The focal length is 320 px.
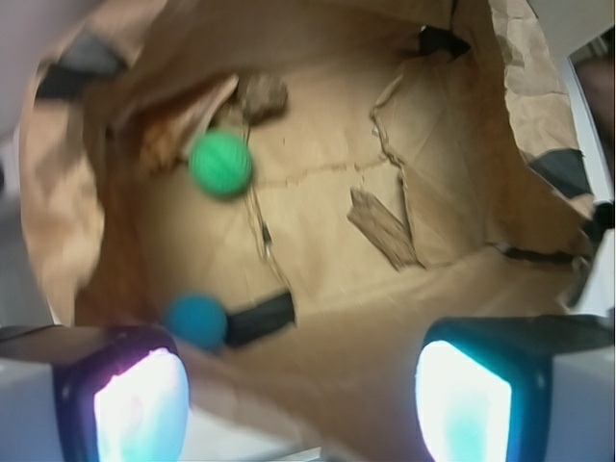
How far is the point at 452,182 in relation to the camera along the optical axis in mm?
224

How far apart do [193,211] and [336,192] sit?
0.335ft

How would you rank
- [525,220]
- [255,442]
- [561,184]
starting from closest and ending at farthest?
1. [561,184]
2. [525,220]
3. [255,442]

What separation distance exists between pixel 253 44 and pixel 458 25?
0.415 feet

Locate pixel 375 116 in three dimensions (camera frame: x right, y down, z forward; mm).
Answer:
(59, -85, 225)

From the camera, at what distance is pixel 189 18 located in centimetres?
17.5

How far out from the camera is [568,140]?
0.119 metres

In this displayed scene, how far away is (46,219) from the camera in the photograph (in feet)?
0.405

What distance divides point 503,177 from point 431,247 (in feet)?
0.214

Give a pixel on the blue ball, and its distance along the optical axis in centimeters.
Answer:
(195, 320), 18.9 centimeters

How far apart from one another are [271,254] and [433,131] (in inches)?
5.75

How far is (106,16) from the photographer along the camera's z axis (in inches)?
5.41

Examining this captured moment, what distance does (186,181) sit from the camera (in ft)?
0.741

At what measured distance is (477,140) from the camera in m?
0.216

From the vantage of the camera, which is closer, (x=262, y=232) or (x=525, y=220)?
(x=525, y=220)

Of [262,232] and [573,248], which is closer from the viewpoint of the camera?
[573,248]

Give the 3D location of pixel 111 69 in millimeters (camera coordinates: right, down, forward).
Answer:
(-84, -76, 139)

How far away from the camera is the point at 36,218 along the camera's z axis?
12.4 cm
